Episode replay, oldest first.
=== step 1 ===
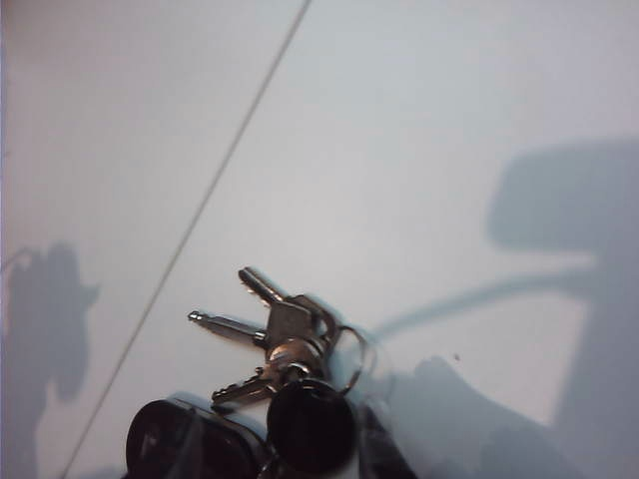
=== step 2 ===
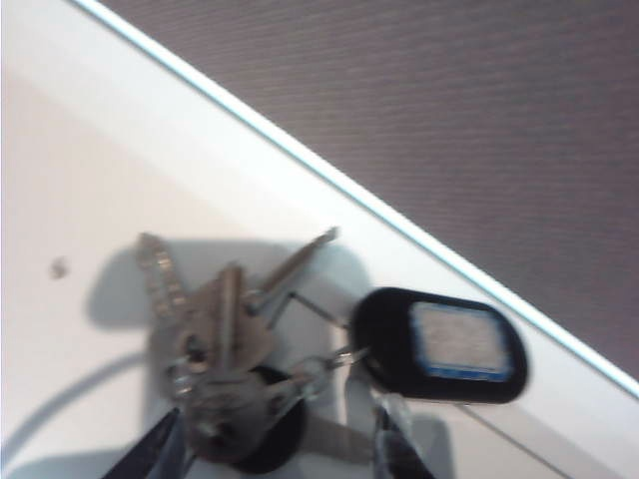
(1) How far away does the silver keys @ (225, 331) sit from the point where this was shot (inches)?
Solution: 5 inches.
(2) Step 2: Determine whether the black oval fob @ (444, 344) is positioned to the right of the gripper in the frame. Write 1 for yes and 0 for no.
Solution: 1
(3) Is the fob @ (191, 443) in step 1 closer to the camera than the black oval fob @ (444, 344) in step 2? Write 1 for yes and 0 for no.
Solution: 1
